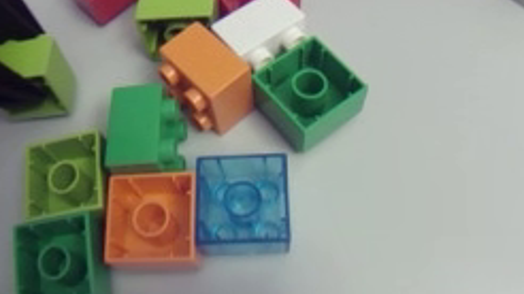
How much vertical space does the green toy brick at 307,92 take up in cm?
roughly 2.3 centimetres

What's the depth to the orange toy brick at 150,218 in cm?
roughly 16.9 centimetres

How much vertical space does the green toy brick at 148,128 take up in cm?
roughly 3.1 centimetres

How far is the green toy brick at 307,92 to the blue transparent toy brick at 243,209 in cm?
roughly 5.6 centimetres

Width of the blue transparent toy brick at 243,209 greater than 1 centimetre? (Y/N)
Y

